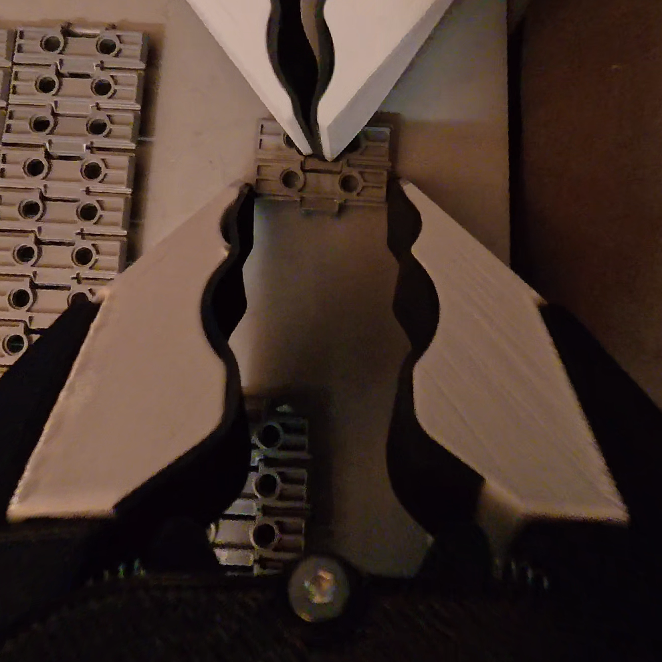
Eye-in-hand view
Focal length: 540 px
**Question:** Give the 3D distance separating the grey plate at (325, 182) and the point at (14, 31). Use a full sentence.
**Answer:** Measured point to point, the grey plate at (325, 182) and the point at (14, 31) are 4in apart.

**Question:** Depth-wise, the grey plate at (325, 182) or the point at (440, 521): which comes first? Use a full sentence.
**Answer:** Of the point at (440, 521) and the grey plate at (325, 182), the one nearer the lens is the point at (440, 521).

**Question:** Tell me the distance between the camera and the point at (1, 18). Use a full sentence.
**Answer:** The depth at the point at (1, 18) is 6in.

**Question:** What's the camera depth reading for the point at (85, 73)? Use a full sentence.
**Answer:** The point at (85, 73) sits 6in from the camera.

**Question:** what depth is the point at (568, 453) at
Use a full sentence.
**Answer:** In camera coordinates, the point at (568, 453) has a depth of 3in.

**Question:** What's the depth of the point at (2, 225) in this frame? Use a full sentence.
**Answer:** The distance between the lens and the point at (2, 225) is 6in.

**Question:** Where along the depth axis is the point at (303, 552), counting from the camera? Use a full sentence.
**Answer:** The point at (303, 552) is at a depth of 6in.

